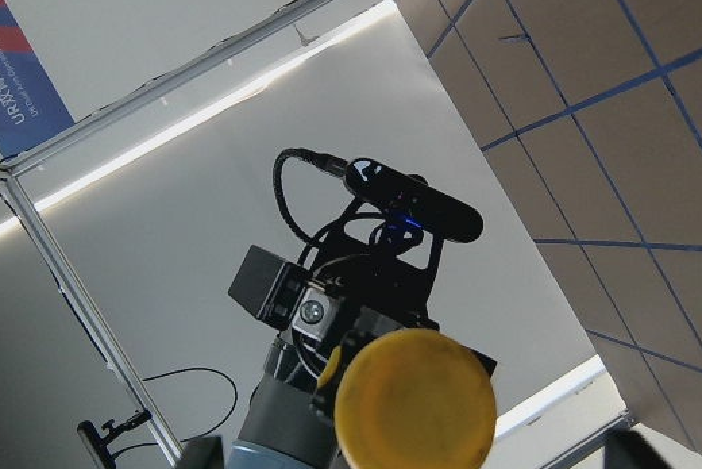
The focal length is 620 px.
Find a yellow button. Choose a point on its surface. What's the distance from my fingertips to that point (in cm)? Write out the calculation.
Where the fingertips would meet: at (410, 452), depth: about 16.0 cm
Yellow button: at (416, 400), depth: about 15.2 cm
Ahead = object depth - fingertip depth = 15.2 - 16.0 = -0.8 cm
Right of the fingertips: about 0.1 cm
Down from the fingertips: about -1.5 cm
Total distance = sqrt(ahead^2 + right^2 + down^2) = sqrt((-0.8)^2 + 0.1^2 + (-1.5)^2) = 1.7 cm
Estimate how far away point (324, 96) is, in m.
2.313
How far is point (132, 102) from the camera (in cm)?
140.1
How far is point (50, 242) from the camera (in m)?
1.307
